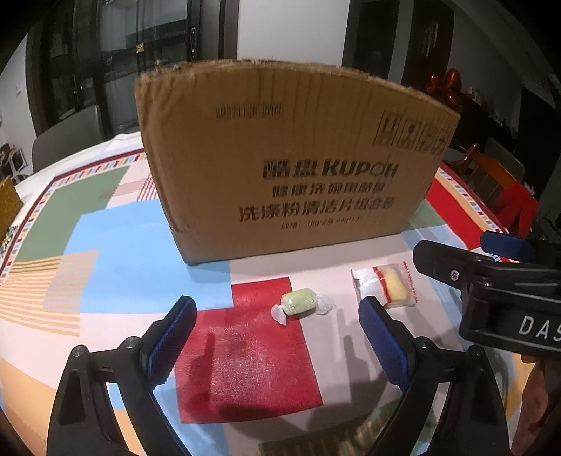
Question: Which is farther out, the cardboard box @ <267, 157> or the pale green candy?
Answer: the pale green candy

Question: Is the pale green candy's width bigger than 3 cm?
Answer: no

